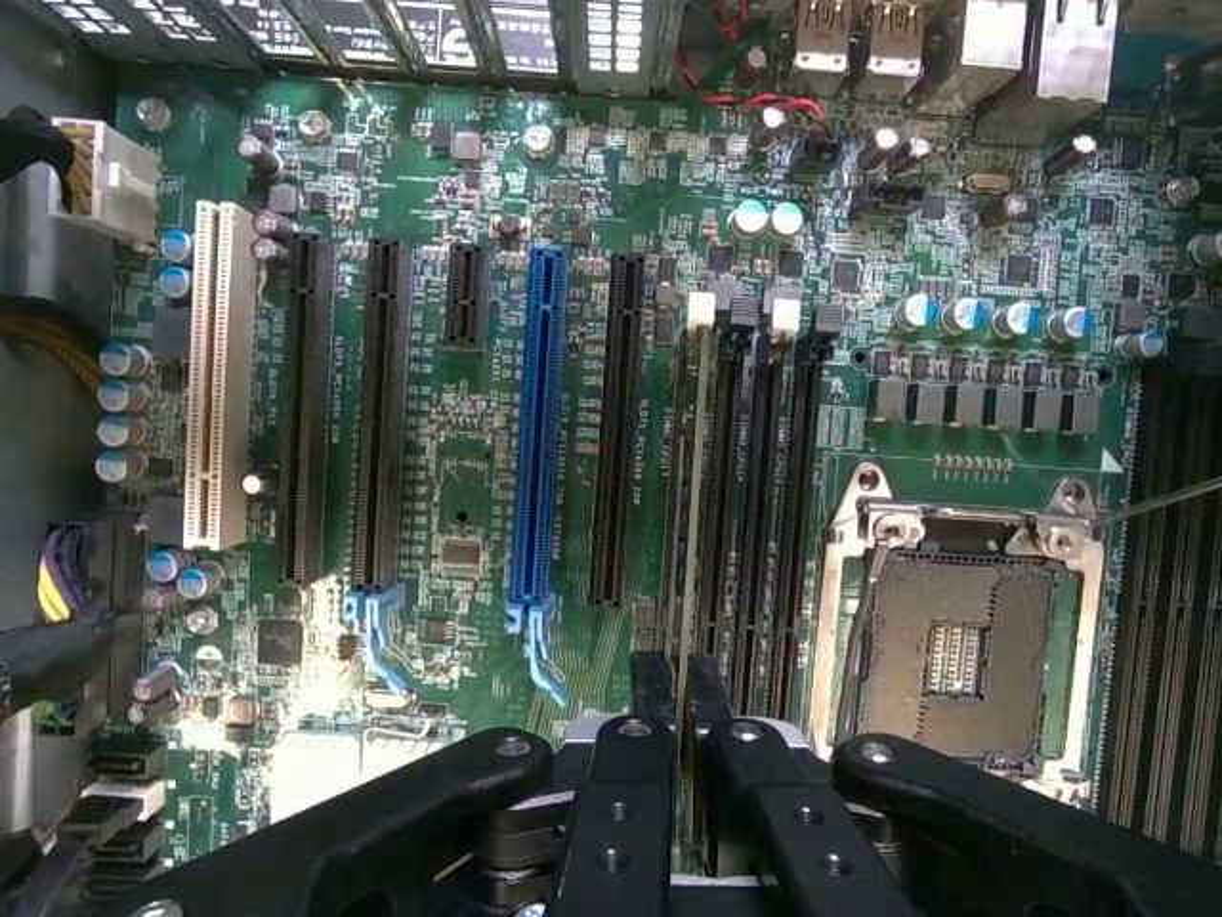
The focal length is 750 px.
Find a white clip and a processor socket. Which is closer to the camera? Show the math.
White clip: pixel (701, 306), depth ≈ 17.8 cm
Processor socket: pixel (955, 650), depth ≈ 20.1 cm
Compare the depths: 17.8 < 20.1
Closer: white clip
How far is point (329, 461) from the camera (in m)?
0.196
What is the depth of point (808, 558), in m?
0.200
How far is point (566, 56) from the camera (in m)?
0.176
